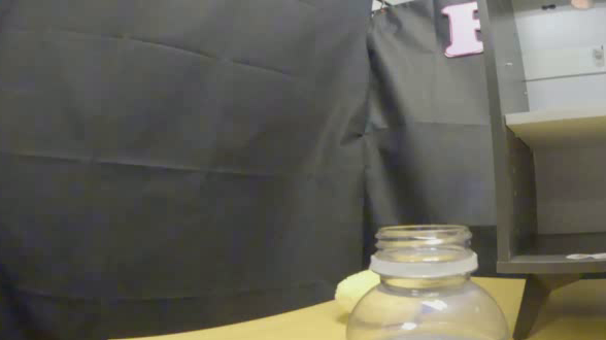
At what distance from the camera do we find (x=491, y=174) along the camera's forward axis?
0.945 m

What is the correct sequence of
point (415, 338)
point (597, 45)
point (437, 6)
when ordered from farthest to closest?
1. point (437, 6)
2. point (597, 45)
3. point (415, 338)

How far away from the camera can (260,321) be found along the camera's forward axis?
1.908ft

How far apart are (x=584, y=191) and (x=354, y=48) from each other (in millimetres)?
1224

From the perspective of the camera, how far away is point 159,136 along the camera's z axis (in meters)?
0.932

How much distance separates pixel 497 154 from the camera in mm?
377

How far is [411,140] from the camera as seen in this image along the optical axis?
1176 millimetres

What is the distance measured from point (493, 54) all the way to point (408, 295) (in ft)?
1.416

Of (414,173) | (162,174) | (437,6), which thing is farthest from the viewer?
(437,6)

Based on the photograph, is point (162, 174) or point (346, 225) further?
point (346, 225)

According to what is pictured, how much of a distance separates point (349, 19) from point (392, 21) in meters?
0.223

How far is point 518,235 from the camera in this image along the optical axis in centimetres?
39.6

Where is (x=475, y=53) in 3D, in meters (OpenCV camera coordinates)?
(0.676, -0.571, 1.151)

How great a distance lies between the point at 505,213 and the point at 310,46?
1149 millimetres

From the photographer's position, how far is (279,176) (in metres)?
1.135

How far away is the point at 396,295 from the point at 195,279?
954 millimetres

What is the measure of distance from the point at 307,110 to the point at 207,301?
32.59 inches

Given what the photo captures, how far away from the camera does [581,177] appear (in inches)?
19.08

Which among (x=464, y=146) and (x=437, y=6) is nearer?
(x=464, y=146)

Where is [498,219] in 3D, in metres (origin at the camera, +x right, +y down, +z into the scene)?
(0.253, 0.077, 0.372)

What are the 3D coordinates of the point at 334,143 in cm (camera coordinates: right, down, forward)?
(12.0, -11.4, 127.0)

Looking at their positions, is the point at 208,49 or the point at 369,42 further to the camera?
the point at 369,42

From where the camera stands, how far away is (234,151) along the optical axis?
1.060 metres
